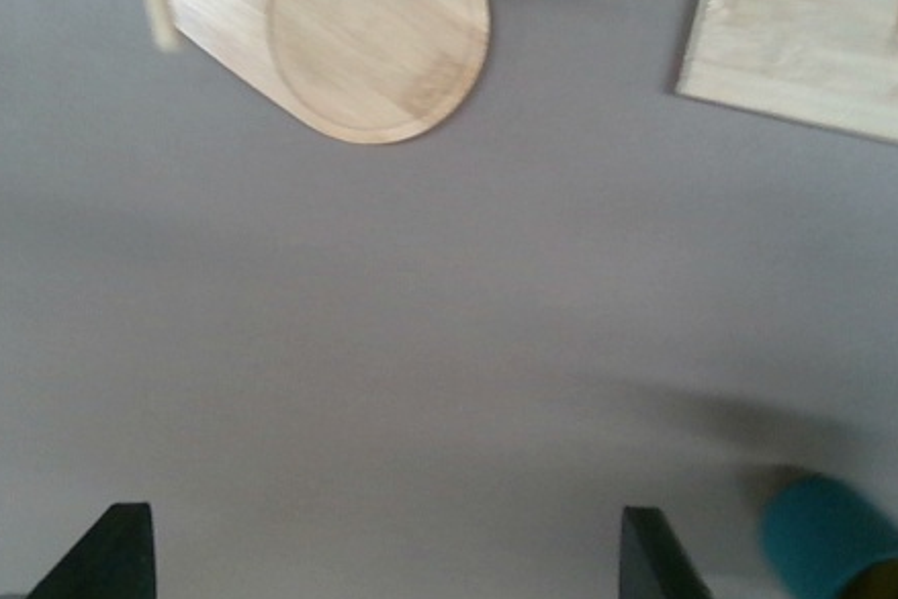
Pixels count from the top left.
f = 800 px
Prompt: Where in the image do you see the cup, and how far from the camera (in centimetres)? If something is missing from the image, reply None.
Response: 841,538, 43.9 cm

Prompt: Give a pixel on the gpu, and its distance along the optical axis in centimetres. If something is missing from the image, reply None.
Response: None

